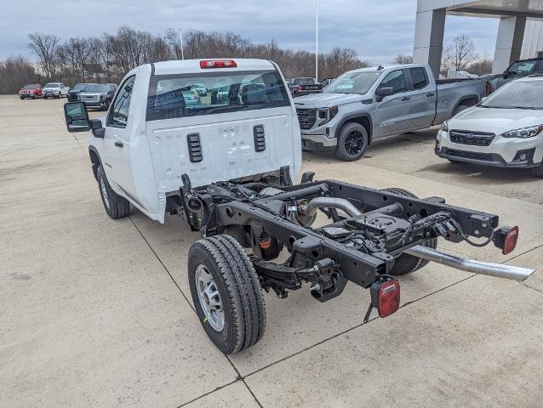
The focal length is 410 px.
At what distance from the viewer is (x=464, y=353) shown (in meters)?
2.78

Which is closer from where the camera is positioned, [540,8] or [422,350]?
[422,350]

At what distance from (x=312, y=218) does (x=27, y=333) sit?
2.58m

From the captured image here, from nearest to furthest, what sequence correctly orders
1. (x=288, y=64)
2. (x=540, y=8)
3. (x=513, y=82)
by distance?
1. (x=513, y=82)
2. (x=540, y=8)
3. (x=288, y=64)

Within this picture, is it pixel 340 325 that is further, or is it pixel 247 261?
pixel 340 325

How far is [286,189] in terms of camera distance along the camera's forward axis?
399 centimetres

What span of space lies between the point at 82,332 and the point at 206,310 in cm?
104

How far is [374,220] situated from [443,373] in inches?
42.2

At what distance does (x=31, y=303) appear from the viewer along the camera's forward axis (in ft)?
12.0

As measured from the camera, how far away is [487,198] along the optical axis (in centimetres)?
590

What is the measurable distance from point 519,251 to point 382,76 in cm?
607

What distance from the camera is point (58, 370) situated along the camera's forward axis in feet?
9.21

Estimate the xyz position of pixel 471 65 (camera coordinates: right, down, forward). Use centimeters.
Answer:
(2873, -1991, 5850)

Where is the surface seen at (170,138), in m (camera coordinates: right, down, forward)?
(-0.98, -0.64, 3.96)

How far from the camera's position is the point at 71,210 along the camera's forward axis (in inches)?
246

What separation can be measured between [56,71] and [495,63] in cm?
7125

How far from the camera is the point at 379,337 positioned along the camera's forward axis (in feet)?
9.78

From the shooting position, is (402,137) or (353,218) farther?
(402,137)

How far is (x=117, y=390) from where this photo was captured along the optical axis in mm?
2592

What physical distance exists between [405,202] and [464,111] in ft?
18.0

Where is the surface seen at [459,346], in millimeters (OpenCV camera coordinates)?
(1315, 999, 2848)

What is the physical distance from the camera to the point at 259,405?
243 centimetres

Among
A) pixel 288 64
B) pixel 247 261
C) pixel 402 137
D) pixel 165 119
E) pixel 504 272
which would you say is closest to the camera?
pixel 504 272
